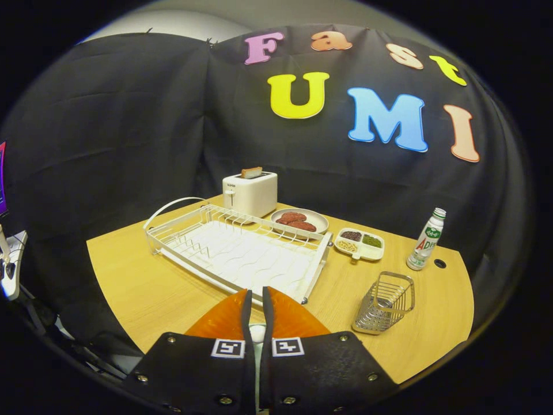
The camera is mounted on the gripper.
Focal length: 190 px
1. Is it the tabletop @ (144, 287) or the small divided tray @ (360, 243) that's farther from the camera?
small divided tray
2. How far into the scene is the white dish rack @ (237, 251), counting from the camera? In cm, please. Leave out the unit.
45.1
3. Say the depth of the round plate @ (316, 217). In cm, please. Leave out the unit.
68.5
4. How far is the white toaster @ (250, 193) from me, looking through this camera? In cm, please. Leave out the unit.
58.3
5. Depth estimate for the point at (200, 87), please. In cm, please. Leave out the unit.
80.3
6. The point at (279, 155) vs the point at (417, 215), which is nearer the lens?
point at (417, 215)
